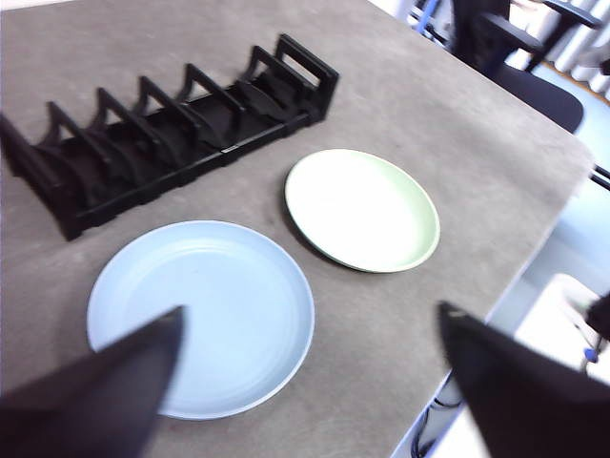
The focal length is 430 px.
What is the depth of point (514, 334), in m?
0.509
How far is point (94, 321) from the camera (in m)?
0.370
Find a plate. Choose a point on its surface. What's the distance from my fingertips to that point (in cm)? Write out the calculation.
Where the fingertips would meet: at (312, 317), depth ≈ 13.3 cm
Plate: at (242, 288), depth ≈ 44.2 cm
Forward = object depth - fingertip depth = 44.2 - 13.3 = 30.9 cm
Right of the fingertips ≈ -7.1 cm
Down from the fingertips ≈ 3.3 cm
Straight-line distance = √(forward² + right² + down²) = √(30.9² + (-7.1)² + 3.3²) = 31.9 cm
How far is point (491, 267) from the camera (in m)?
0.563
